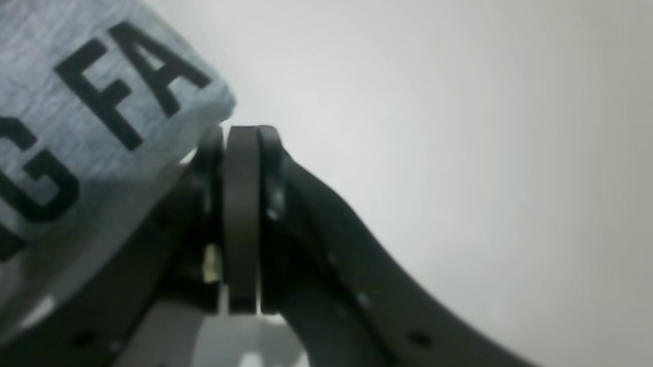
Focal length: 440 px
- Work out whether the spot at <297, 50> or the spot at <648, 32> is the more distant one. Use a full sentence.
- Depth comparison of the spot at <297, 50> and the spot at <648, 32>: the farther is the spot at <648, 32>.
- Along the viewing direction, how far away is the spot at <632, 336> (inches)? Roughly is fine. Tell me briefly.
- The depth of the spot at <632, 336> is 9 inches.
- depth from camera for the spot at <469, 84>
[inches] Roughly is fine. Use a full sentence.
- The camera sees the spot at <469, 84> at a depth of 8 inches.
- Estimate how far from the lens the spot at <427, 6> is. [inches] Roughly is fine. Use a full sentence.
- Looking through the camera, the spot at <427, 6> is about 8 inches away.
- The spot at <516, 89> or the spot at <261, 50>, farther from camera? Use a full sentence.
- Depth comparison of the spot at <516, 89> and the spot at <261, 50>: the farther is the spot at <516, 89>.
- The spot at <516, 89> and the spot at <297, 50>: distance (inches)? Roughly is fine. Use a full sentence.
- The spot at <516, 89> and the spot at <297, 50> sit about 4 inches from each other.
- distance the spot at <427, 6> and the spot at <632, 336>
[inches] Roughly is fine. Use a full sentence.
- The real-world distance between the spot at <427, 6> and the spot at <632, 336> is approximately 7 inches.
